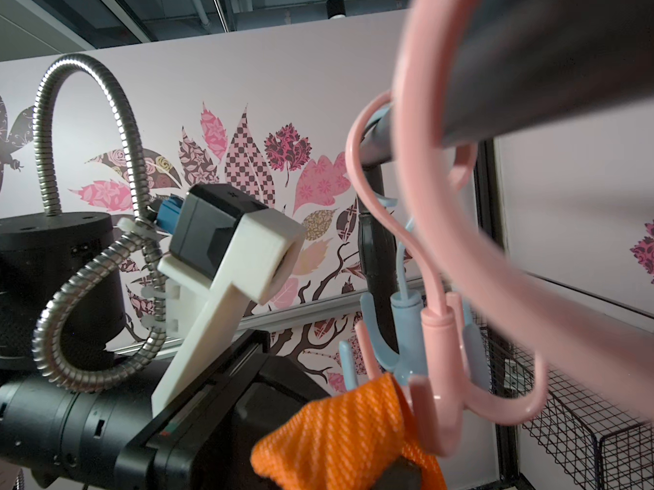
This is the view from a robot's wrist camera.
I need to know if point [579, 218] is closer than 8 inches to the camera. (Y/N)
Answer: N
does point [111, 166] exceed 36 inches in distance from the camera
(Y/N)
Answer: N
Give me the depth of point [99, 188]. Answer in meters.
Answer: 0.58 meters
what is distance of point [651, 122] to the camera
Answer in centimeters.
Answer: 37 centimeters
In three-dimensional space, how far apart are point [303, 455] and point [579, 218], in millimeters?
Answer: 567 millimeters
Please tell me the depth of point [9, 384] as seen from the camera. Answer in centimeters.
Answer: 17 centimeters
